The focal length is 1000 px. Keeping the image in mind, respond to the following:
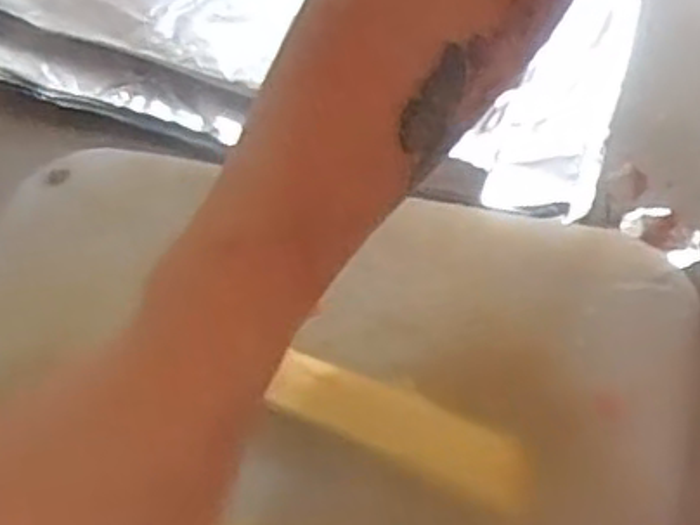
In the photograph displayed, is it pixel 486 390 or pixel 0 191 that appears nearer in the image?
pixel 486 390

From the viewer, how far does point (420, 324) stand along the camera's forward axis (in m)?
0.397

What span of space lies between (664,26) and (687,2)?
0.058ft

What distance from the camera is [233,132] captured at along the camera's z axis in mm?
462

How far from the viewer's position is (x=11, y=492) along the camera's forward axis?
0.299 metres

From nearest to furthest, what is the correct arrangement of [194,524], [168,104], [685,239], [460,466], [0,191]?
[194,524] < [460,466] < [685,239] < [168,104] < [0,191]

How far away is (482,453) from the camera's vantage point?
1.196 ft

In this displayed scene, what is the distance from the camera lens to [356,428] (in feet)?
1.219

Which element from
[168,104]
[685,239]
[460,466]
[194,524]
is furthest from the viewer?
[168,104]

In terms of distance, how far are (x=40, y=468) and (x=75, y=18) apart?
0.891 ft

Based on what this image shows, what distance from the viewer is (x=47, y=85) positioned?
0.484m

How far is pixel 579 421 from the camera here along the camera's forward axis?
0.371 metres

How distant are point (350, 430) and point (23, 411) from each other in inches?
4.70

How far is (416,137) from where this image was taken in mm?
316

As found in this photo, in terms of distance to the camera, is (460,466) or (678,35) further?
(678,35)

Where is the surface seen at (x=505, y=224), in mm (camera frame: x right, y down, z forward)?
(66, -16, 424)

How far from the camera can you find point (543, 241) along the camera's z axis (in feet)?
1.384

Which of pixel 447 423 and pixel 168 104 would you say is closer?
pixel 447 423

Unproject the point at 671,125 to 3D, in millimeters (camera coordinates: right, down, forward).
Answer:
(147, -63, 453)

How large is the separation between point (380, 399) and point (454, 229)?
0.084m

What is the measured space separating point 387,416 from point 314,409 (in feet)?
0.090

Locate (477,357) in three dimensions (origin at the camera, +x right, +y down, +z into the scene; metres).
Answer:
(0.050, 0.037, 0.389)

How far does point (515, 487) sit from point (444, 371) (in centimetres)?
5.3
